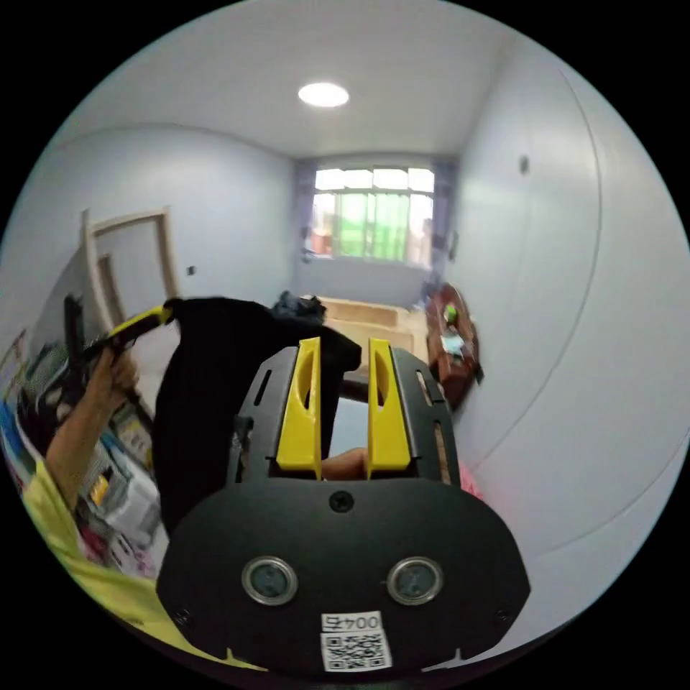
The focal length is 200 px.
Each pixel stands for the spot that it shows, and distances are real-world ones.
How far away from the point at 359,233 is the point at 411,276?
125.3cm

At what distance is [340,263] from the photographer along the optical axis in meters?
3.608

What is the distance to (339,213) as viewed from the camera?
3.239m

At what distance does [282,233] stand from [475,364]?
142.33 inches

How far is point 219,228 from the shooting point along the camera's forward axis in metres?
2.076

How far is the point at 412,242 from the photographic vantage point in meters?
3.103

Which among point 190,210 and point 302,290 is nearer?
point 190,210

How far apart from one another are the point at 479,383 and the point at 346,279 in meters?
3.036

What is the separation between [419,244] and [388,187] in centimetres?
118.3

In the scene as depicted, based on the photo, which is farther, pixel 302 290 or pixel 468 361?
pixel 302 290

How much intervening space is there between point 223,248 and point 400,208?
2.926 meters

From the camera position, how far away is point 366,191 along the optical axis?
2913 millimetres

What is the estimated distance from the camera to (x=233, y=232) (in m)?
2.311

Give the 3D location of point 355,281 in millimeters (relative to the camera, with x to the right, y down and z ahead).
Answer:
(217, -1324, 3664)

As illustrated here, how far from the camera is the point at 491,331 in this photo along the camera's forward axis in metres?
1.315

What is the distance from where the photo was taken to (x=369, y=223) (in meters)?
3.182

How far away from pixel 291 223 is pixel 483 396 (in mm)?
3997

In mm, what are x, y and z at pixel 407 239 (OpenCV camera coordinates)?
(1124, -1955, 3101)

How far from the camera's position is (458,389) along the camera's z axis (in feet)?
5.208

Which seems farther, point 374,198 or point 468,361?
point 374,198

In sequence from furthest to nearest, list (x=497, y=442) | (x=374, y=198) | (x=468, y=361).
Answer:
(x=374, y=198) → (x=468, y=361) → (x=497, y=442)

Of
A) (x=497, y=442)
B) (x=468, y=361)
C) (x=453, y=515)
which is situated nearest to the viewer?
(x=453, y=515)

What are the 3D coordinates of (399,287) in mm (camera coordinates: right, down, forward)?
(1007, -1149, 3455)
